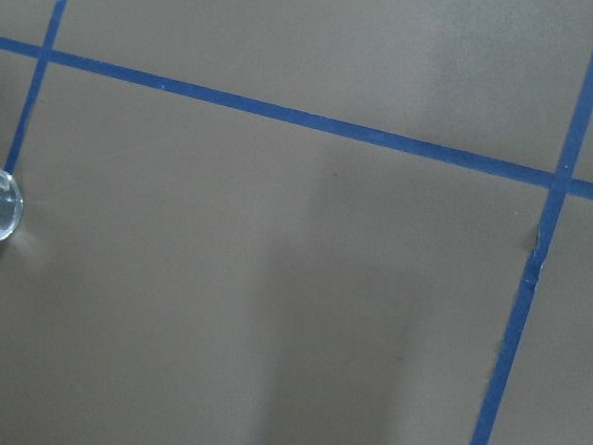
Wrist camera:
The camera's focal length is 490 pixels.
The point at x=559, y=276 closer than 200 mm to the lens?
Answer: no
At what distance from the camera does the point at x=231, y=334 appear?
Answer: roughly 347 mm
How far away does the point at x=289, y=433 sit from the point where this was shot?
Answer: roughly 333 mm
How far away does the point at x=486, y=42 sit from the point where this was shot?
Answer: roughly 323 mm
